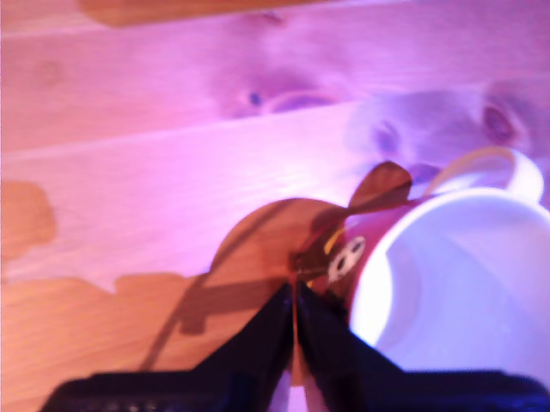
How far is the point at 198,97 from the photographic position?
0.182 metres

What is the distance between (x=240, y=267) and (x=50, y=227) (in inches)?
3.24

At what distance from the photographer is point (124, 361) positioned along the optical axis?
0.170 m

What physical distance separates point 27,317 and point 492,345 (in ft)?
0.586

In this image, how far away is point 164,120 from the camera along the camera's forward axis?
17.8 centimetres

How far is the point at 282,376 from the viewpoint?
0.100 m

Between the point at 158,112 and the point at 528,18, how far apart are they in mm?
220

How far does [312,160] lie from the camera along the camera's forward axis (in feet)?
0.637

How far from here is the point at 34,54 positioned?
166 mm

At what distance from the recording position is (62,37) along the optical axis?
169 mm

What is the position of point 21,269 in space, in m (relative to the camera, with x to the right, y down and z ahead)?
(-0.109, 0.023, 0.162)

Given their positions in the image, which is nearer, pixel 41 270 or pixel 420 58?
pixel 41 270

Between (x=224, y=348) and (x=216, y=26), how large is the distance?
0.509 ft

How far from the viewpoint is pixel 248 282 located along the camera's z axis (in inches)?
7.25

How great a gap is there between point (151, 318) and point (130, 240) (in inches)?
1.42

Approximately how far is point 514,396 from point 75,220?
0.168 m

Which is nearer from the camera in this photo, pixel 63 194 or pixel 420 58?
pixel 63 194

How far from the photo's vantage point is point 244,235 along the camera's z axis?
18.4 cm

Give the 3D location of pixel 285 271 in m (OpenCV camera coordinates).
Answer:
(0.000, 0.028, 0.189)

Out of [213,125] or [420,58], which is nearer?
[213,125]

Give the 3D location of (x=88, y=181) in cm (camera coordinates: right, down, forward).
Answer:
(-8.5, -1.4, 16.9)
